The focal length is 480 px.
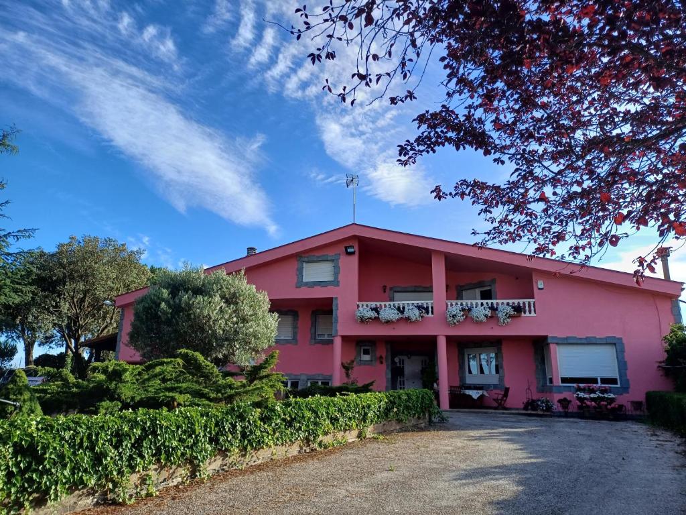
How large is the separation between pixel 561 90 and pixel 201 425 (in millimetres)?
6015

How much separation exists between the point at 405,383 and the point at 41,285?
64.7ft

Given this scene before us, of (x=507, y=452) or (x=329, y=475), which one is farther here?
(x=507, y=452)

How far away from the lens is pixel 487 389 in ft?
56.5

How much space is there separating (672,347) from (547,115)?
11716 millimetres

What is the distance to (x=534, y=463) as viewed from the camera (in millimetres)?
7402

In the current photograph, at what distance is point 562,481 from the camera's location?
636cm

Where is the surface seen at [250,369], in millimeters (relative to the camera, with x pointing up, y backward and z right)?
(-1968, -8406, -1616)

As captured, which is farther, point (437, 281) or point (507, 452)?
point (437, 281)

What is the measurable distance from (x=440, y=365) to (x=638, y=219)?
12142 millimetres

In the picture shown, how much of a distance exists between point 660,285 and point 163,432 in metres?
15.2

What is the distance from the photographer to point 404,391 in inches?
448

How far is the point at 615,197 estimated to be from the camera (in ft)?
17.4

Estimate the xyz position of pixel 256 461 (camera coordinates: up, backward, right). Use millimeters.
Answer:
(-3017, -7090, -1283)

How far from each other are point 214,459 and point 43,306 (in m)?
23.5

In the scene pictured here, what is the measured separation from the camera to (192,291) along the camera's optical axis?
14.6 metres

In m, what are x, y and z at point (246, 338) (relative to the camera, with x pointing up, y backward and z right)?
(-2.43, -14.32, -2.87)

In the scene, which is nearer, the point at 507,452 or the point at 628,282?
the point at 507,452

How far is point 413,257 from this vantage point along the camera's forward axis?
19172 millimetres

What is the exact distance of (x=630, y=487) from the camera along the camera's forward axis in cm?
614

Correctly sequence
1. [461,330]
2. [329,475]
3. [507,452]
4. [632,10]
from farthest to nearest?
[461,330] → [507,452] → [329,475] → [632,10]

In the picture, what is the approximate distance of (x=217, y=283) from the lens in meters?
14.8

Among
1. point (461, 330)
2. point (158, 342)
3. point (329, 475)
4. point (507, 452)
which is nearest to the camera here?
point (329, 475)
